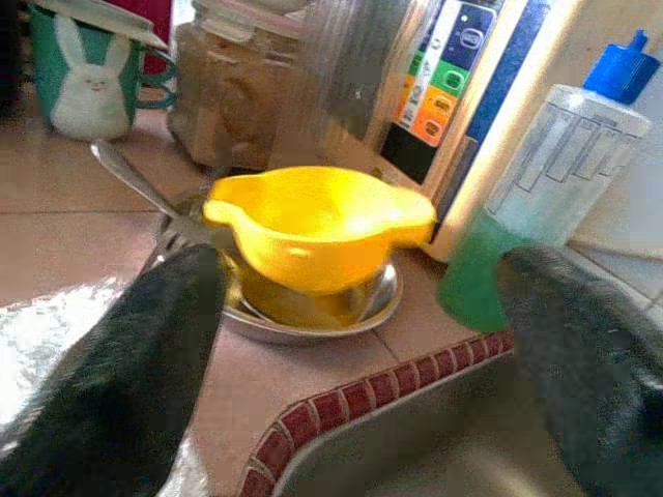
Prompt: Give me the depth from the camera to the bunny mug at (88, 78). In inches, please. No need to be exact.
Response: Approximately 13 in

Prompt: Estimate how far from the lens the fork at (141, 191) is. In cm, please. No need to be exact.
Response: Approximately 26 cm

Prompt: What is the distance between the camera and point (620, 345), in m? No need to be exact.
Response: Approximately 0.06 m

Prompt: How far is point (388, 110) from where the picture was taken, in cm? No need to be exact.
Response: Approximately 35 cm

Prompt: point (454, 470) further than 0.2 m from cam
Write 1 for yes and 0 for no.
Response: 1

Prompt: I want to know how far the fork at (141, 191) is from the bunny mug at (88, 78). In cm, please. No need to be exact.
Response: Approximately 15 cm

